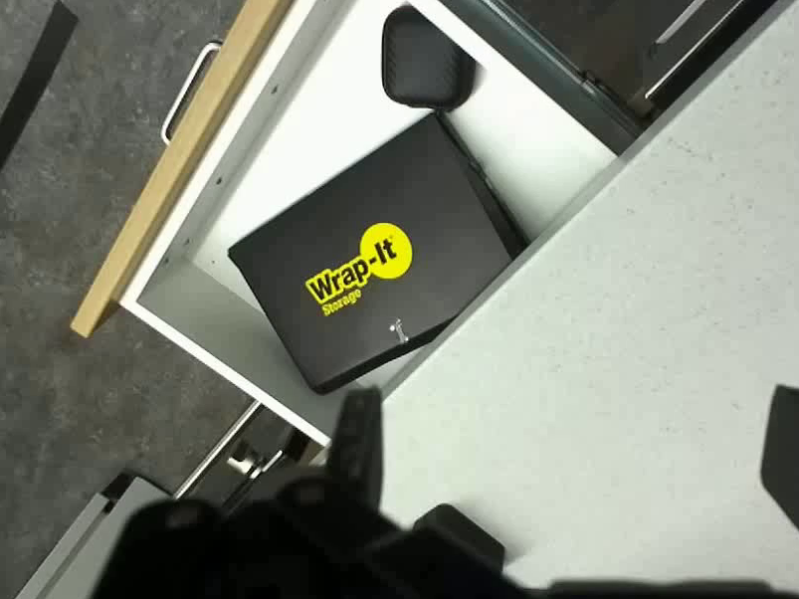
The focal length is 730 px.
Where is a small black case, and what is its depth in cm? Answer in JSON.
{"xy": [428, 57], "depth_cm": 57.3}
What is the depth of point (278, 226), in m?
0.690
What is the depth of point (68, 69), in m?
1.413
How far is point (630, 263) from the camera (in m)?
0.530
